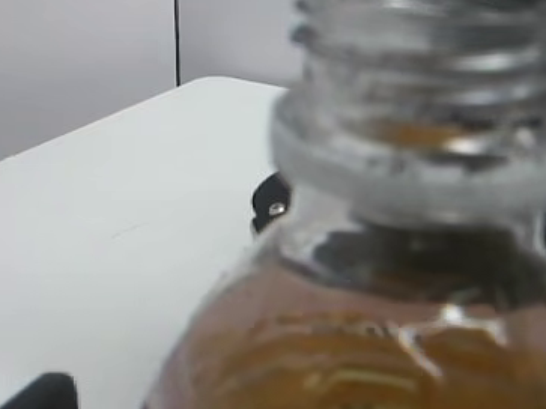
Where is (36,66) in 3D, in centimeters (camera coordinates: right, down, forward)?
(-21.7, -12.7, 69.5)

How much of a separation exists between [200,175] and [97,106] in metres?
0.27

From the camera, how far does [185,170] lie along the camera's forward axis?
558 mm

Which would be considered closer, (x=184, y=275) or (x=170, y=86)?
(x=184, y=275)

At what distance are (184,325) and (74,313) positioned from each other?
0.06 meters

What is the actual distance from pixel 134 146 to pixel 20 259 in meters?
0.18

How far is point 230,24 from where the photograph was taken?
2.597 feet

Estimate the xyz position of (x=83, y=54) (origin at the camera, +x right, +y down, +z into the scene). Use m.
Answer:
(-0.185, -0.146, 0.734)

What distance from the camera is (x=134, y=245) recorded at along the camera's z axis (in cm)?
45.3

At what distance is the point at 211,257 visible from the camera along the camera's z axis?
44.2cm

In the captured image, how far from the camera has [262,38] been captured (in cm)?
77.7

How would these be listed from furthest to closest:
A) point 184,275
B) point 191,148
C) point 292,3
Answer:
1. point 292,3
2. point 191,148
3. point 184,275

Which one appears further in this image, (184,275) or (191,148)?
(191,148)

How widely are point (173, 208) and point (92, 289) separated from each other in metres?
0.11

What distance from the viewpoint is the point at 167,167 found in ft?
1.84

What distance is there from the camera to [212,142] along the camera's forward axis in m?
0.62

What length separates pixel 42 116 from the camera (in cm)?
71.9

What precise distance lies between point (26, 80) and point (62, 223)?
0.27 m

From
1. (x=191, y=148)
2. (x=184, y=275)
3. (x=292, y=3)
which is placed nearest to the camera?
(x=184, y=275)

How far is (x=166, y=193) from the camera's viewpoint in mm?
522

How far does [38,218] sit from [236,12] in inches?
15.16

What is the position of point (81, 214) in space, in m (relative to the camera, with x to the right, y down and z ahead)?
(-0.124, 0.006, 0.486)
